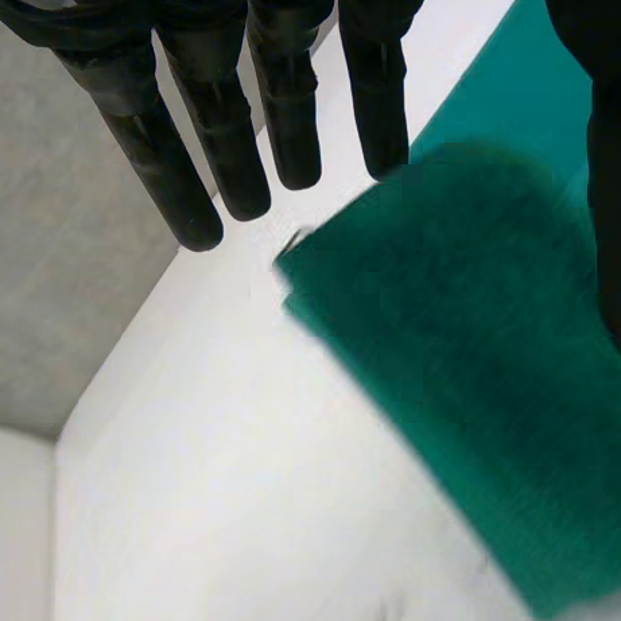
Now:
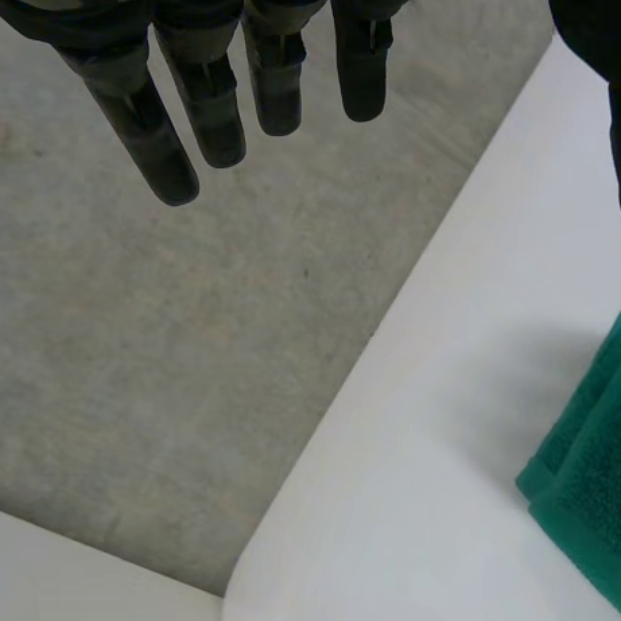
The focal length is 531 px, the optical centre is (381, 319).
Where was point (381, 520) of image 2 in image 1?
[186, 370]
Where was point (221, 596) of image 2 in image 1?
[55, 442]
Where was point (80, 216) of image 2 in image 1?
out of view
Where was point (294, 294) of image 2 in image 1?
[120, 180]
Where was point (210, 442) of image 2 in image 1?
[38, 312]
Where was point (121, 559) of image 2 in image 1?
out of view
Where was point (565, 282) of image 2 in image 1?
[330, 198]
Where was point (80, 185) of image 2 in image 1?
out of view
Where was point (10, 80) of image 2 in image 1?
out of view
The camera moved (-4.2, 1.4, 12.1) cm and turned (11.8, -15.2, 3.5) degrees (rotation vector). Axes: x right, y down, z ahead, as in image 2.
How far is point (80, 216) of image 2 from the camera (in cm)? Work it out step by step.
In image 1: out of view, so can't triangulate
Estimated depth ≈ 50.9 cm
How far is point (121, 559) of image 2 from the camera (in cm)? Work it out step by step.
In image 1: out of view, so can't triangulate
Estimated depth ≈ 56.0 cm
